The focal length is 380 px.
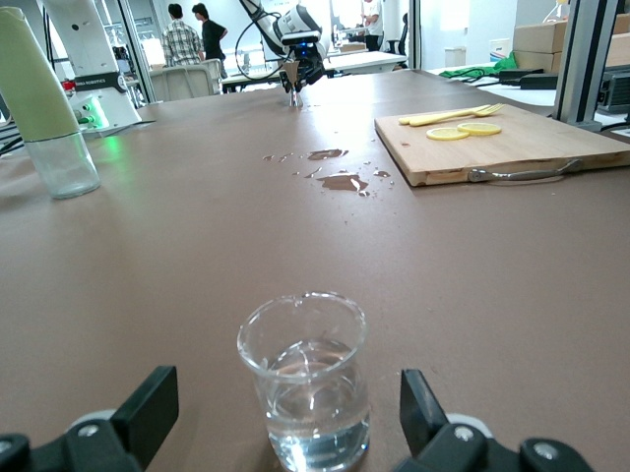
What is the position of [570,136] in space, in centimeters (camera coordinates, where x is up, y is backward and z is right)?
(12.4, -46.0, 30.8)

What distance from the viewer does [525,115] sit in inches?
23.19

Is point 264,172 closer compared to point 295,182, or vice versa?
point 295,182

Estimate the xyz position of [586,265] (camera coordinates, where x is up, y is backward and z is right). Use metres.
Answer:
(-0.019, -0.253, 0.181)

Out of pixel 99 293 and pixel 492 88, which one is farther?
pixel 492 88

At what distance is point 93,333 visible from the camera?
251mm

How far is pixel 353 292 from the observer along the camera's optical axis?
0.258 metres

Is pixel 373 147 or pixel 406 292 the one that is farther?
pixel 373 147

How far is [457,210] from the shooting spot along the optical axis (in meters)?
0.351

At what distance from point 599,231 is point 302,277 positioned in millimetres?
231

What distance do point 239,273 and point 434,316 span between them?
0.490 ft

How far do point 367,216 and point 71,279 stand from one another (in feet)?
0.873

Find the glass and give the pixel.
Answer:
[304, 383]

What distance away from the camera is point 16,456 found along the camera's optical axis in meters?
0.095

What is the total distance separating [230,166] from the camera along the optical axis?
1.919ft

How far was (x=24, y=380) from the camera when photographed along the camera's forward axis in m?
0.219

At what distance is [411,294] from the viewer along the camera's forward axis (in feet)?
0.815

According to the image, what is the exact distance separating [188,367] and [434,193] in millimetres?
292
